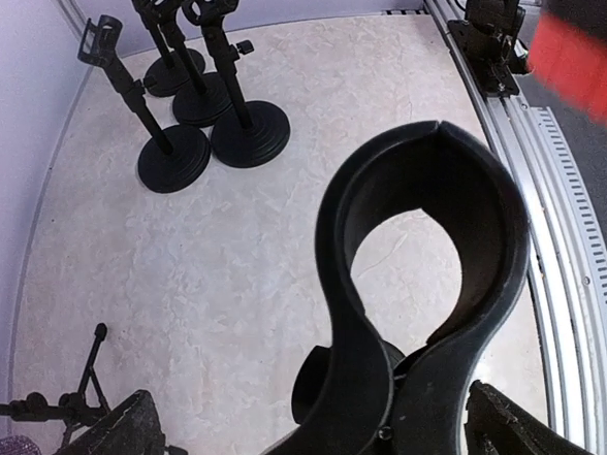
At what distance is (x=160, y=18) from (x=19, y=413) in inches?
17.67

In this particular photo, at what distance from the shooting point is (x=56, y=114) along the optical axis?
572mm

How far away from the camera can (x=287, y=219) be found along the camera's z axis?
0.438 metres

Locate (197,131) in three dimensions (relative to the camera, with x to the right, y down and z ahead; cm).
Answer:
(-15.3, -13.8, 50.0)

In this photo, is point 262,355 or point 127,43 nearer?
point 262,355

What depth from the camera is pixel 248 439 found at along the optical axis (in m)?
0.336

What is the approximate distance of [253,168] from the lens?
476 millimetres

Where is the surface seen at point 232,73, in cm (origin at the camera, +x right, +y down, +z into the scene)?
(-8.2, -17.7, 39.0)

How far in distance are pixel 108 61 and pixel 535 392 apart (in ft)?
1.898

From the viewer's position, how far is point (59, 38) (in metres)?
0.557

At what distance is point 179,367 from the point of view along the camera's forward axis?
376 mm

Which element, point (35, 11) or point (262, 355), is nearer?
point (262, 355)

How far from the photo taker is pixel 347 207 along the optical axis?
0.080 m

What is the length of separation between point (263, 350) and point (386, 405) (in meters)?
0.334

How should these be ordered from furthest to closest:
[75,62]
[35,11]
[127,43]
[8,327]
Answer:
[127,43] → [75,62] → [35,11] → [8,327]

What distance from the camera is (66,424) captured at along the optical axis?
0.286 meters

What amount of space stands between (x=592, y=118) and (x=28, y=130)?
956 millimetres

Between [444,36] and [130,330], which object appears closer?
[130,330]

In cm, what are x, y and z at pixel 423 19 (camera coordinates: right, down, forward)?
(22.5, -39.3, 58.5)

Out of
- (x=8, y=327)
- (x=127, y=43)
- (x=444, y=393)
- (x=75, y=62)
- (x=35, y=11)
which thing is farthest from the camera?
(x=127, y=43)

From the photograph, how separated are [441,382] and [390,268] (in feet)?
1.123

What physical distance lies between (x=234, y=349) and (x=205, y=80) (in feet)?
1.328

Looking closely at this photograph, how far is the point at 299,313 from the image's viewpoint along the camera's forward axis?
38.8cm
